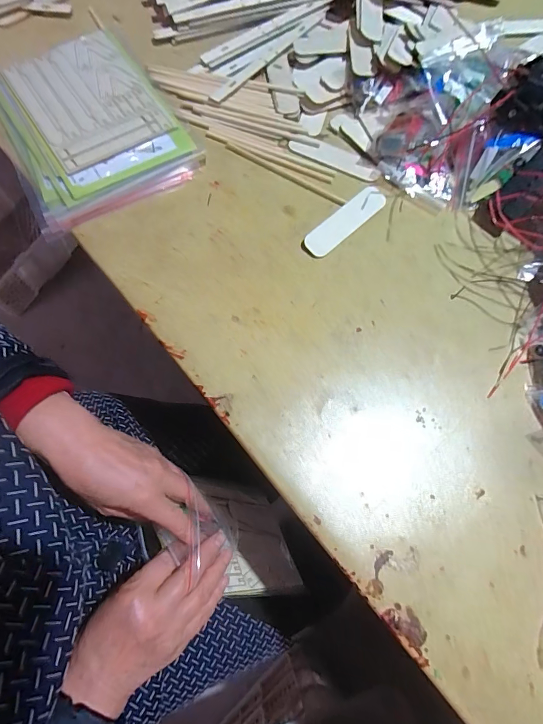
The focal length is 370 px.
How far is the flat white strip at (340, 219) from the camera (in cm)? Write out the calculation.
Opposite edges: (307, 253), (381, 192)
Real span ≈ 9.7 cm
Span in pixels = √((381 − 307)² + (253 − 192)²) = 96 px
Distance = focal length × real span ÷ span in pixels = 370 × 9.7 ÷ 96 = 37.4 cm
